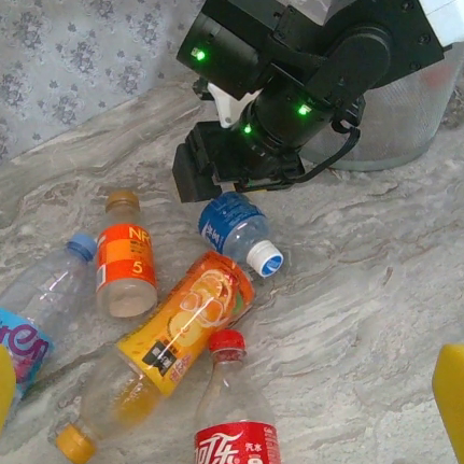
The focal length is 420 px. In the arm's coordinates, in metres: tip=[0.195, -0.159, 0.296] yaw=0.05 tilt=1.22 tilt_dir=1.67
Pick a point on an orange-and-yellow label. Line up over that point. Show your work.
Orange-and-yellow label: pixel (214, 294)
Spot straight below the gripper: below the image
Gap right in the image: about -0.038 m
Gap up in the image: about 0.164 m
Image right, in the arm's axes = (cos(yaw), sin(yaw)) = (cos(0.05), sin(0.05)) = (0.999, 0.050)
Image up, in the arm's axes = (-sin(yaw), cos(yaw)) = (-0.050, 0.999)
Move = gap right * image right + gap up * image up = -0.038 * (0.999, 0.050) + 0.164 * (-0.050, 0.999) = (-0.046, 0.162) m
Goal = tip + move = (0.195, -0.159) + (-0.046, 0.162) = (0.149, 0.003) m
Distance to move = sqrt((-0.046)^2 + 0.162^2) = 0.168 m
Lined up to begin with (within 0.02 m)? 0.168 >= 0.02, so no
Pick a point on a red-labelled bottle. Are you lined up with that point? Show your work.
Red-labelled bottle: pixel (236, 435)
Spot straight below the gripper: below the image
Gap right in the image: about -0.022 m
Gap up in the image: about 0.049 m
Image right, in the arm's axes = (cos(yaw), sin(yaw)) = (cos(0.05), sin(0.05)) = (0.999, 0.050)
Image up, in the arm's axes = (-sin(yaw), cos(yaw)) = (-0.050, 0.999)
Move = gap right * image right + gap up * image up = -0.022 * (0.999, 0.050) + 0.049 * (-0.050, 0.999) = (-0.024, 0.048) m
Goal = tip + move = (0.195, -0.159) + (-0.024, 0.048) = (0.171, -0.111) m
Distance to move = sqrt((-0.024)^2 + 0.048^2) = 0.054 m
Lined up (within 0.02 m)? 0.054 >= 0.02, so no
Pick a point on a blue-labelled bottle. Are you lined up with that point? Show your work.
Blue-labelled bottle: pixel (32, 313)
Spot straight below the gripper: below the image
Gap right in the image: about -0.204 m
Gap up in the image: about 0.154 m
Image right, in the arm's axes = (cos(yaw), sin(yaw)) = (cos(0.05), sin(0.05)) = (0.999, 0.050)
Image up, in the arm's axes = (-sin(yaw), cos(yaw)) = (-0.050, 0.999)
Move = gap right * image right + gap up * image up = -0.204 * (0.999, 0.050) + 0.154 * (-0.050, 0.999) = (-0.211, 0.144) m
Goal = tip + move = (0.195, -0.159) + (-0.211, 0.144) = (-0.016, -0.015) m
Distance to move = sqrt((-0.211)^2 + 0.144^2) = 0.255 m
Lined up (within 0.02 m)? 0.255 >= 0.02, so no
